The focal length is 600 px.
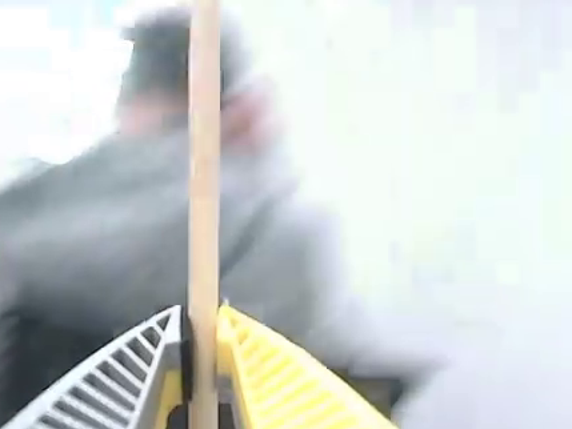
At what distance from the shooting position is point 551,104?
1153mm

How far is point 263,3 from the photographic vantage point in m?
1.58

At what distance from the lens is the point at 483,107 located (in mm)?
1244

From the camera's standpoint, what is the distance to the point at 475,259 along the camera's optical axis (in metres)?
1.19

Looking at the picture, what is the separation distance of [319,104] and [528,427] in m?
0.81

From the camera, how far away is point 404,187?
51.80 inches

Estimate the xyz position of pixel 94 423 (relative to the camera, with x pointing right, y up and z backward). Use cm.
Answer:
(-2.9, -3.1, -8.9)

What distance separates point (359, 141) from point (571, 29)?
0.46 m

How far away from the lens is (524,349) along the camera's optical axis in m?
1.10

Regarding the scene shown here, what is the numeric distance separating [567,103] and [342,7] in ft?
1.96

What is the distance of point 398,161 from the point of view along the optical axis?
52.58 inches

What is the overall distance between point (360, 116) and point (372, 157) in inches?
4.24

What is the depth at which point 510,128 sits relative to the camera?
1.20 metres

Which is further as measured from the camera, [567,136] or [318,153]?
[318,153]

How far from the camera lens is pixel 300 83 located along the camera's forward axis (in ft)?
4.92

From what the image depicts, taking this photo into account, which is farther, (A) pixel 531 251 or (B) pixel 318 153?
(B) pixel 318 153

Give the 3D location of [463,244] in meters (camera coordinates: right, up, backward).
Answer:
(0.341, -0.058, -1.216)

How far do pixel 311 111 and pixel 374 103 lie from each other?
157 millimetres

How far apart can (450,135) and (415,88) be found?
0.14 meters

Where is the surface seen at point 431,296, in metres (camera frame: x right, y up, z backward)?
(0.286, -0.162, -1.235)
